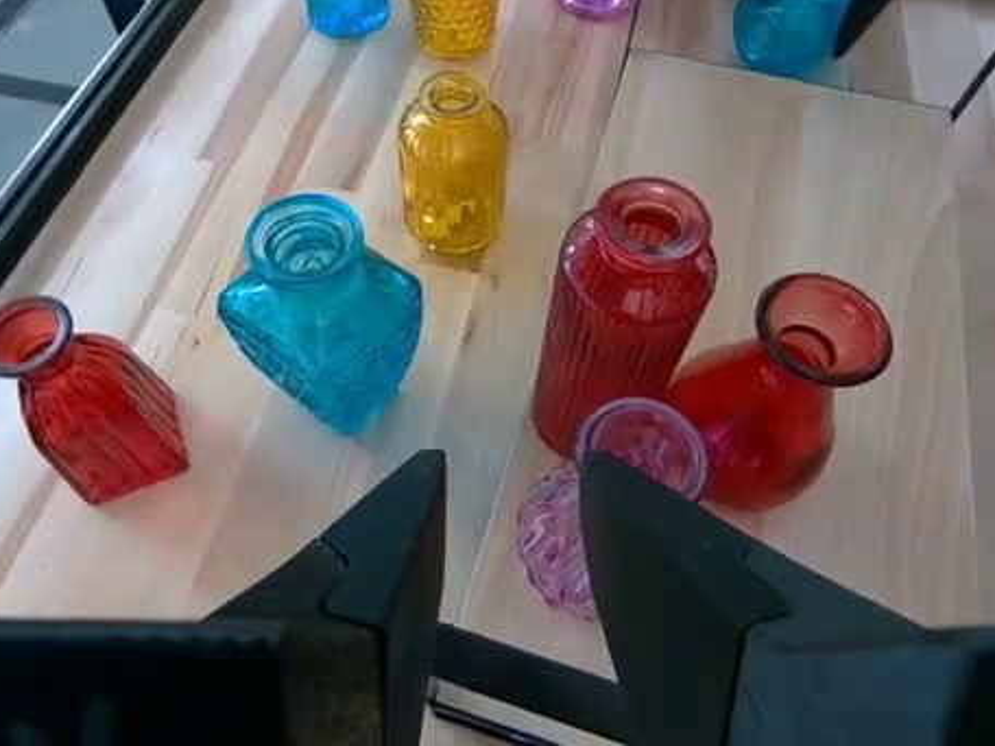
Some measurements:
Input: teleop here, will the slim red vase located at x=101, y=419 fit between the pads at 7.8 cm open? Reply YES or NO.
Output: YES
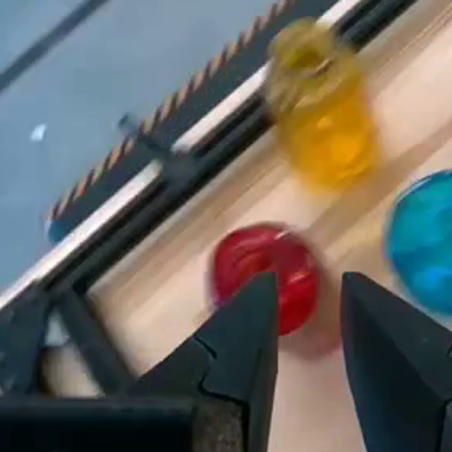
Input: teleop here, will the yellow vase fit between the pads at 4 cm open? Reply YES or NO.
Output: NO
